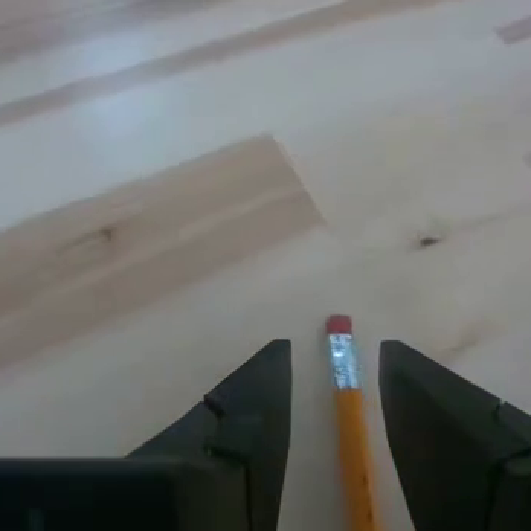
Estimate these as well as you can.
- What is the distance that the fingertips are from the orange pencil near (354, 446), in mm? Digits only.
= 28
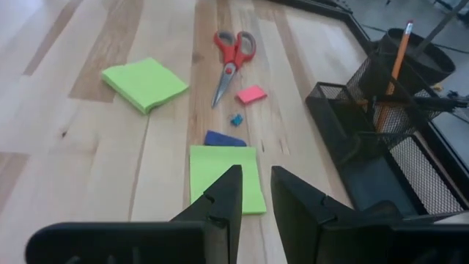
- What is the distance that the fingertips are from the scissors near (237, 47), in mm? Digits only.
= 335
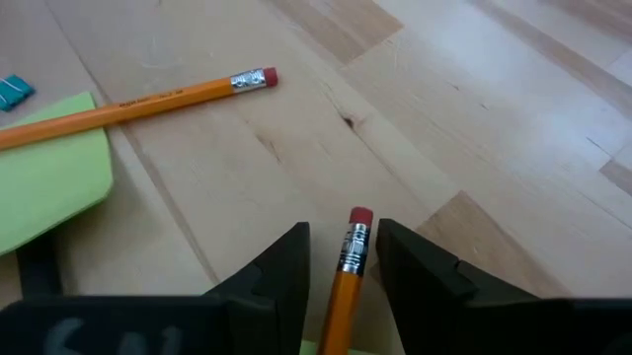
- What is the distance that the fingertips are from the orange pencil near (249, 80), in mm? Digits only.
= 79
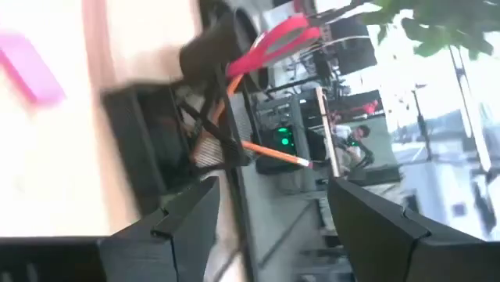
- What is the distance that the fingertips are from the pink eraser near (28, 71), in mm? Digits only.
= 190
